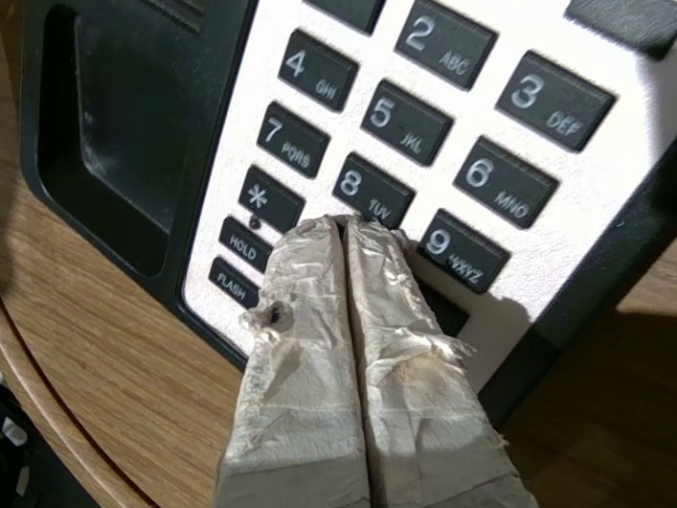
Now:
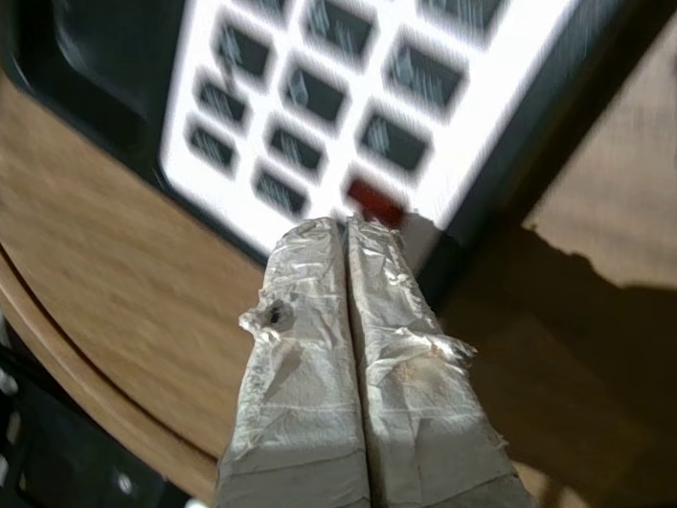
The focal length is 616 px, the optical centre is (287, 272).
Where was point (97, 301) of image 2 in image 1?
[112, 394]
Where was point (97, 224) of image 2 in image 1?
[114, 321]
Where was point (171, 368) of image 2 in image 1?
[186, 468]
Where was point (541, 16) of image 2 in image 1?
[587, 212]
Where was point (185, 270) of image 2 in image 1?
[202, 377]
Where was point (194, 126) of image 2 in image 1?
[218, 263]
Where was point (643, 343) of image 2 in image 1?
out of view
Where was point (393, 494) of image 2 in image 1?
on the gripper
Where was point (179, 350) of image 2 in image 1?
[194, 452]
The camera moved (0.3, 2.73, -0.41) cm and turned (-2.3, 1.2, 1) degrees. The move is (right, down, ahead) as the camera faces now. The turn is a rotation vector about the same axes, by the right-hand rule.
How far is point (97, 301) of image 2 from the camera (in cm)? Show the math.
In image 1: (112, 394)
Lens distortion: small
Corrected for the turn = (112, 394) rotated by (2.3, -1.2, -1) degrees = (101, 372)
Shift in y = 372 − 301 = 71 px
Pixels from centre = 372 − 272 = 100 px
Depth = (focal length × move down − pixels from centre × move ahead) / shift = (616 × 2.73 − 100 × (-0.41)) / 71 = (1681.68 − (-41)) / 71 = 1722.68 / 71 = 24.3 cm
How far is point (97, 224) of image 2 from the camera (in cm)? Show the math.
In image 1: (114, 321)
Lens distortion: small
Corrected for the turn = (114, 321) rotated by (2.3, -1.2, -1) degrees = (101, 300)
Shift in y = 300 − 224 = 76 px
Pixels from centre = 300 − 272 = 28 px
Depth = (focal length × move down − pixels from centre × move ahead) / shift = (616 × 2.73 − 28 × (-0.41)) / 76 = (1681.68 − (-11.48)) / 76 = 1693.16 / 76 = 22.3 cm
